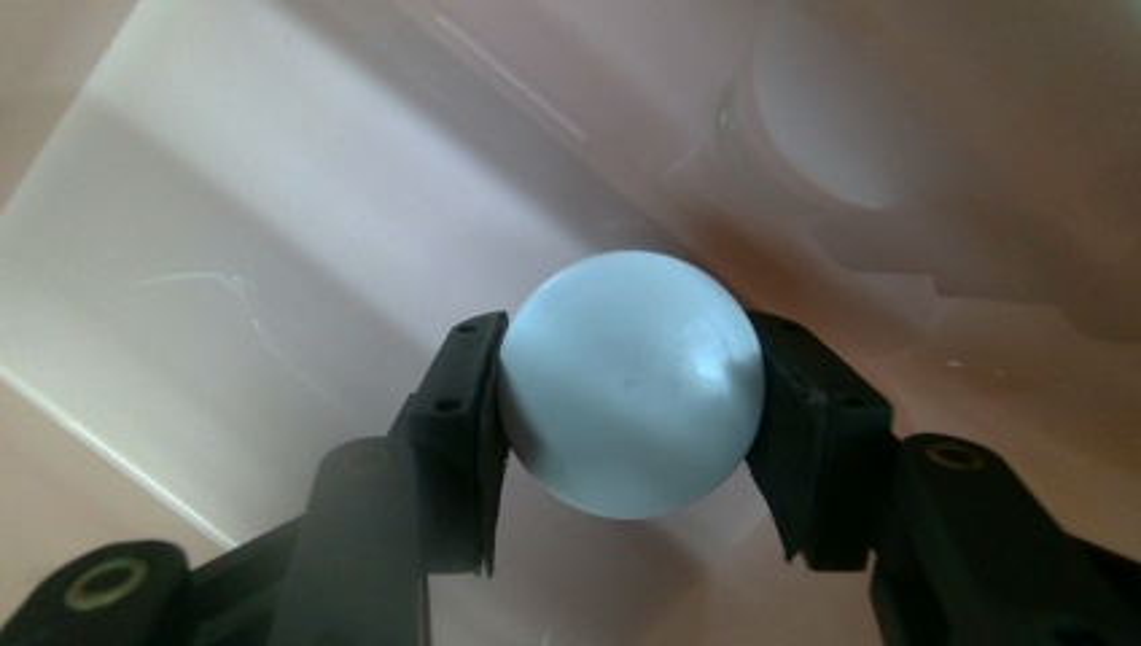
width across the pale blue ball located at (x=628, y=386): 4.0 cm
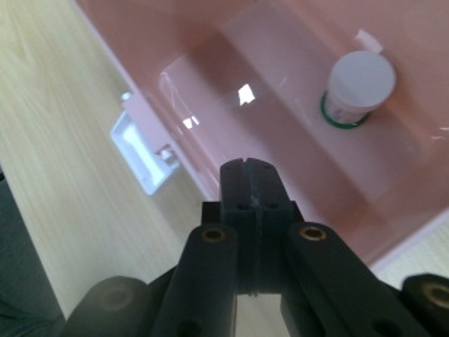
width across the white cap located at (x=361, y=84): 3.8 cm
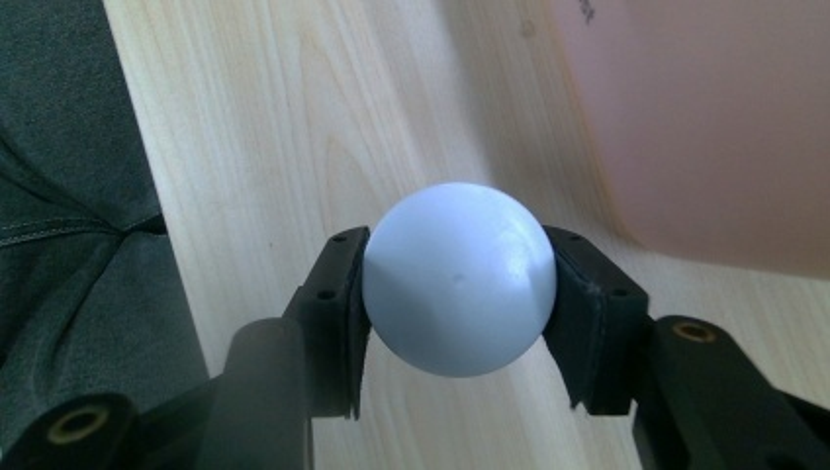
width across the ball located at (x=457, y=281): 4.0 cm
